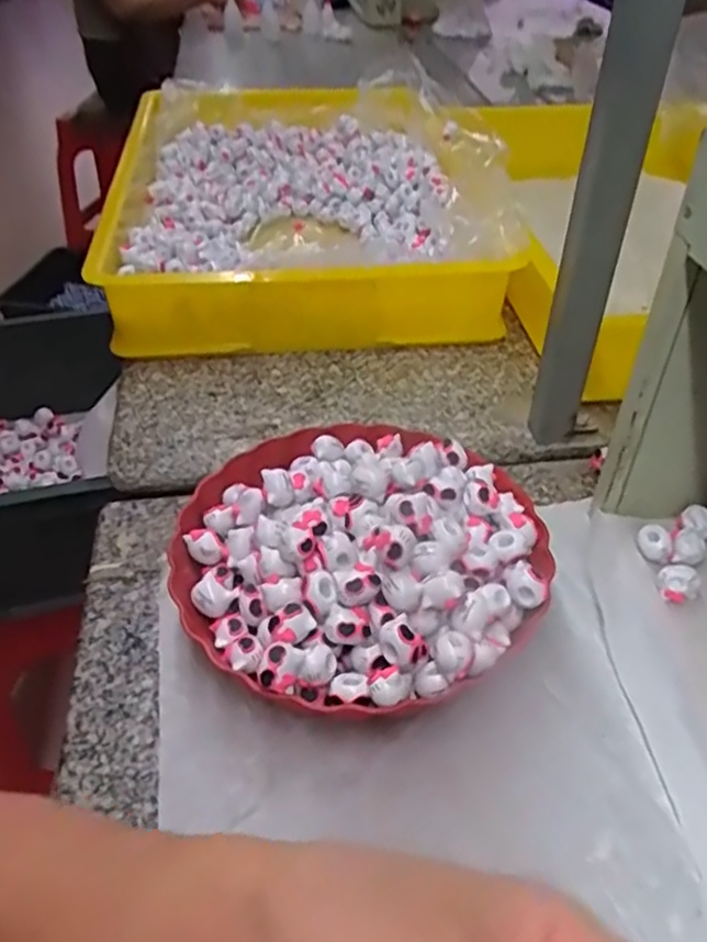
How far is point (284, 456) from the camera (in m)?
0.441
